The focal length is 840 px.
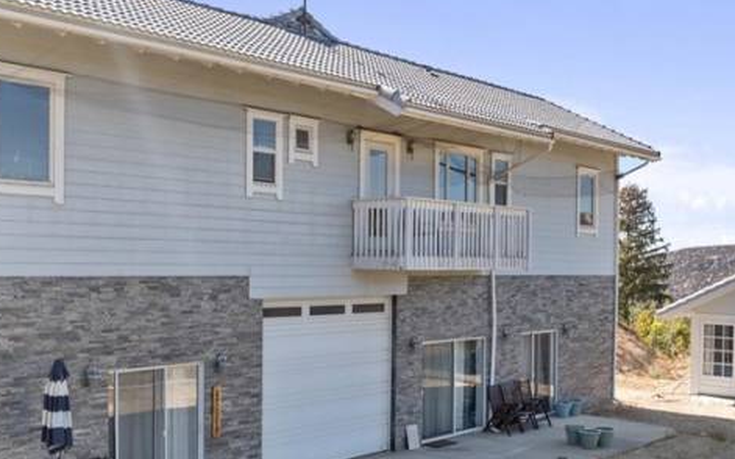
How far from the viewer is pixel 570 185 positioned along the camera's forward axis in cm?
1915

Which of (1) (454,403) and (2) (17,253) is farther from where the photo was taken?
(1) (454,403)

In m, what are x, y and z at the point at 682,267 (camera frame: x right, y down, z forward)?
(22.40, 2.69, 58.30)

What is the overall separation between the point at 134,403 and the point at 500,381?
337 inches

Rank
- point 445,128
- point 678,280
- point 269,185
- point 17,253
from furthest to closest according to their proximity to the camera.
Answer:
1. point 678,280
2. point 445,128
3. point 269,185
4. point 17,253

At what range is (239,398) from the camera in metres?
12.4

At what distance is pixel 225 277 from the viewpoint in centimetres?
1226

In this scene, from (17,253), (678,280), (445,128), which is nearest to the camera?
(17,253)

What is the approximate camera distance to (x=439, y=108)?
14309 mm

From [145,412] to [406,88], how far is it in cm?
771

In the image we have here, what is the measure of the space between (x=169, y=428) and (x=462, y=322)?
22.2ft

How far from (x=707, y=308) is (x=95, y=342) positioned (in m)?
16.9

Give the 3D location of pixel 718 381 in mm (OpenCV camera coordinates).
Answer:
(9546, 4125, 22075)

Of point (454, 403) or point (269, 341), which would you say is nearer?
point (269, 341)

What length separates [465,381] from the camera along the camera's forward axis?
16.9 metres

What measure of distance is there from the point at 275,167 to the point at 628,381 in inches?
693

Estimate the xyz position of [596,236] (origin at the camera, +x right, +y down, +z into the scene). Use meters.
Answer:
(5.58, 0.17, 20.14)

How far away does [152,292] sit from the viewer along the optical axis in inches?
447

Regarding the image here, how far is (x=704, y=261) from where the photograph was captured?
58822 millimetres

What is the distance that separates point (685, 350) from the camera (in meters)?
31.1

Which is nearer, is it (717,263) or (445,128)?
(445,128)

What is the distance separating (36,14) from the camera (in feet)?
31.4

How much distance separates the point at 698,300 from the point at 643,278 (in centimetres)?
1722
